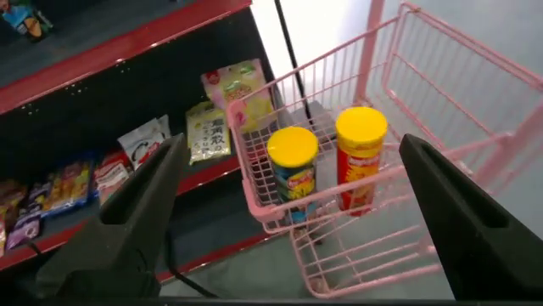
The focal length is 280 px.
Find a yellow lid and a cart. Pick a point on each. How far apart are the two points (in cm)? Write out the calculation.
Yellow lid: at (293, 143), depth ≈ 38.1 cm
Cart: at (487, 88), depth ≈ 120.7 cm
Gap in the image plane ≈ 95.2 cm
Depth gap = 120.7 - 38.1 = 82.6 cm
Straight-line distance = √(gap in the image plane² + depth gap²) = √(95.2² + 82.6²) = 126.0 cm
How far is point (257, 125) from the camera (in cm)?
80.5
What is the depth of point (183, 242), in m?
1.117
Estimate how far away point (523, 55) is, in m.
1.232
